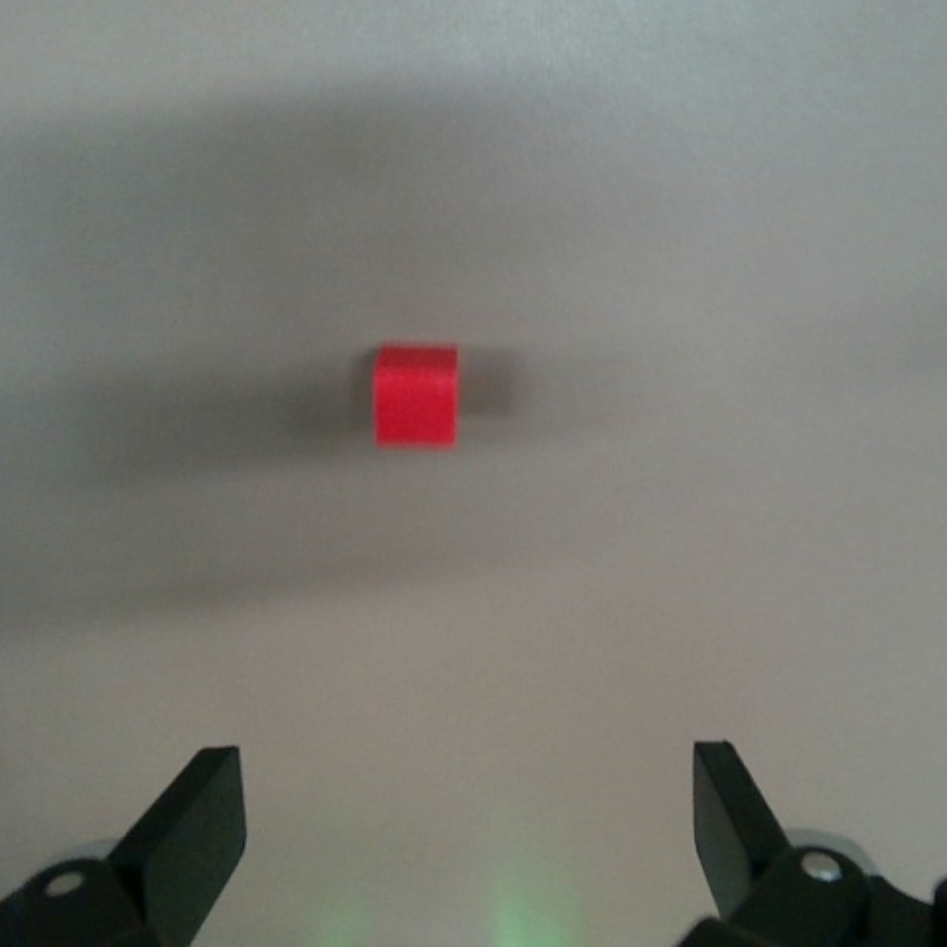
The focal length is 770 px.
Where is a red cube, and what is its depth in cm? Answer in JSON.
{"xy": [417, 375], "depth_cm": 32.7}
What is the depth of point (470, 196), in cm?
31.7
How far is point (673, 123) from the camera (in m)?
0.306
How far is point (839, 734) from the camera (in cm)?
48.3
